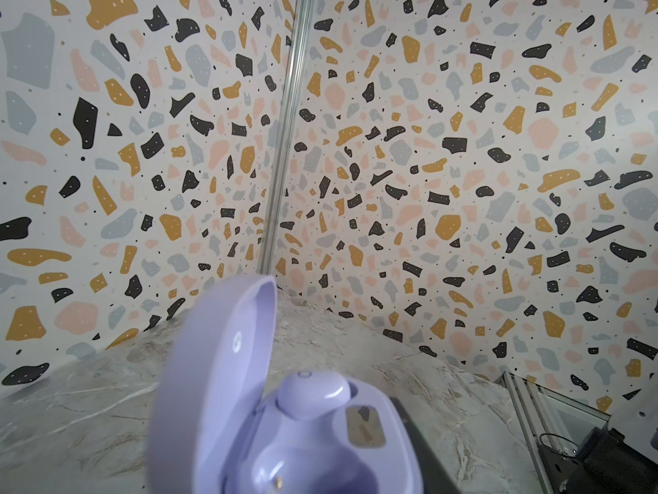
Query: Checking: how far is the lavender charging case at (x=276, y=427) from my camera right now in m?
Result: About 0.076 m
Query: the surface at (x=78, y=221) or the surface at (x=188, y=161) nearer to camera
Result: The surface at (x=78, y=221)
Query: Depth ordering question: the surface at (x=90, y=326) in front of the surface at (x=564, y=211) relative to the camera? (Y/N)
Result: Y
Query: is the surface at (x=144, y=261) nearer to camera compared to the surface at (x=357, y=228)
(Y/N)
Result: Y
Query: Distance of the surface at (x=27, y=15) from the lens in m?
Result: About 0.310 m
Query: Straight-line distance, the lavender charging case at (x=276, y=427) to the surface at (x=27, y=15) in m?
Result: About 0.485 m
